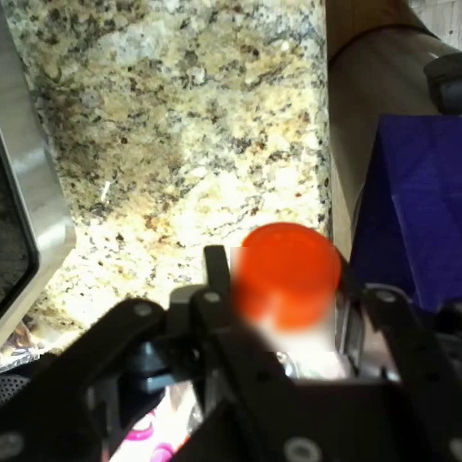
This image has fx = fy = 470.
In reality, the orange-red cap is 3.0 centimeters wide.
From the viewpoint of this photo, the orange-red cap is 14.1 centimeters away.
